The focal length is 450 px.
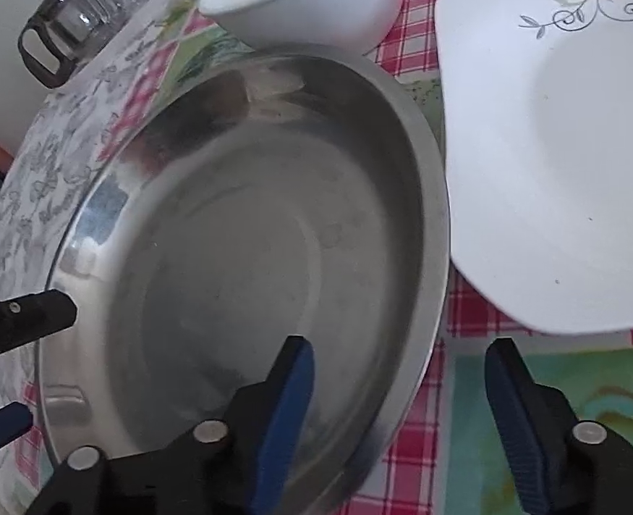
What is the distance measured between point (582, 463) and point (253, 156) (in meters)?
0.202

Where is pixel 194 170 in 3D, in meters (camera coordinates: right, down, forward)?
(-0.071, -0.049, 0.248)

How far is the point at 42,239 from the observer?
34.9 centimetres

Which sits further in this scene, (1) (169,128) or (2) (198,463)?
(1) (169,128)

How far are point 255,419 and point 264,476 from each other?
14 mm

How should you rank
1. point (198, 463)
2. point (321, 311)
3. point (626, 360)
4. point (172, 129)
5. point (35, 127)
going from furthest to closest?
point (35, 127)
point (172, 129)
point (321, 311)
point (626, 360)
point (198, 463)

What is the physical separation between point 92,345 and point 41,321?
75mm

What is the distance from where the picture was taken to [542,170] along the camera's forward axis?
0.135 m

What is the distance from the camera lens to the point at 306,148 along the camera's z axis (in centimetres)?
20.7

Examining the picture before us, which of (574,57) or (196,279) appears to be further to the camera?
(196,279)

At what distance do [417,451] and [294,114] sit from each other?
0.162m

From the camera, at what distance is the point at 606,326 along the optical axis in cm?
8.8

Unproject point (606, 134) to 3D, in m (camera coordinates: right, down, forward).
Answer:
(0.101, -0.043, 0.128)

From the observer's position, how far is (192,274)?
216 mm

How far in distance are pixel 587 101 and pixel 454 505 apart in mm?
149

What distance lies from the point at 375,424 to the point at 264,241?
0.110m

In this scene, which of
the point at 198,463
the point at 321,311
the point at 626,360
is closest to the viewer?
the point at 198,463

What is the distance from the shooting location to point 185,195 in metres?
0.245

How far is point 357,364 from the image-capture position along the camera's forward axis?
15.1 centimetres

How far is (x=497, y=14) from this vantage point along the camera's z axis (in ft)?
0.511

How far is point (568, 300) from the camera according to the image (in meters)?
0.097

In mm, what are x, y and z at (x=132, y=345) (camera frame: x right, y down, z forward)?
(-100, 47, 221)

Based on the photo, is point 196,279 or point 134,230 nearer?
point 196,279
